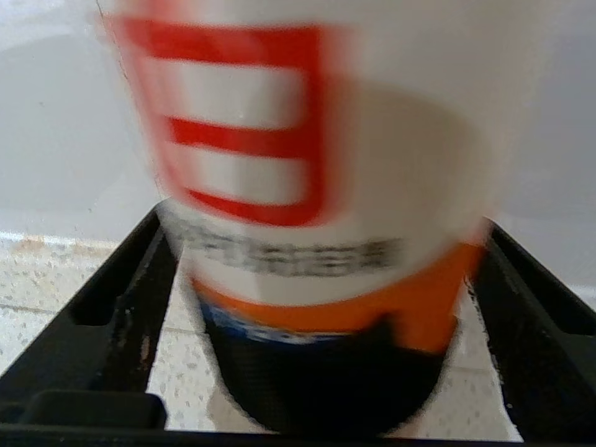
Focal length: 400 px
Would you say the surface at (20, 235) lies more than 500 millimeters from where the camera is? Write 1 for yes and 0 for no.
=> 0
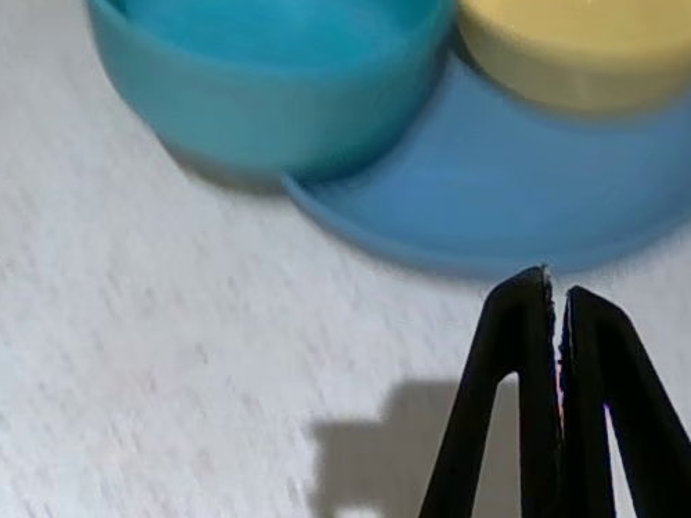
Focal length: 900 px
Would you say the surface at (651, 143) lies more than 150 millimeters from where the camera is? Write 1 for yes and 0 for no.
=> 1
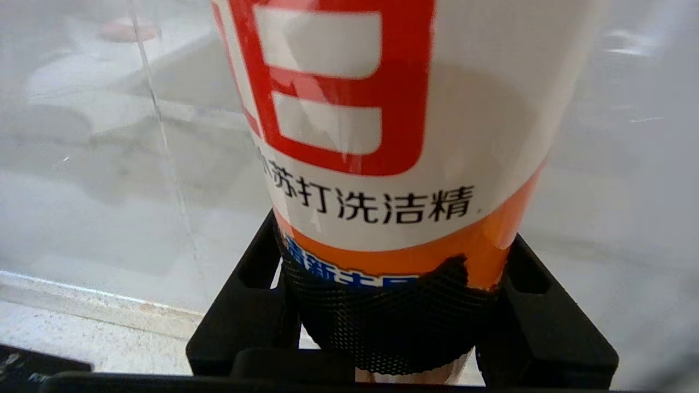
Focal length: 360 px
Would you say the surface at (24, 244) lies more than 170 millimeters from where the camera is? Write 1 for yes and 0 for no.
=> 1
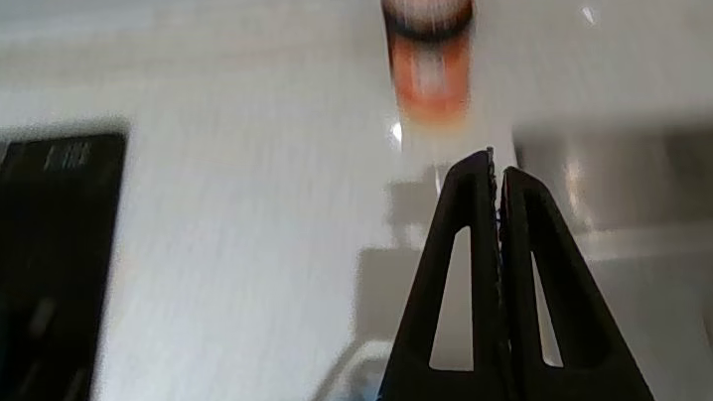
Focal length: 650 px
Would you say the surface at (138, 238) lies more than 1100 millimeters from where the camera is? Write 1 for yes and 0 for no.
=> 0
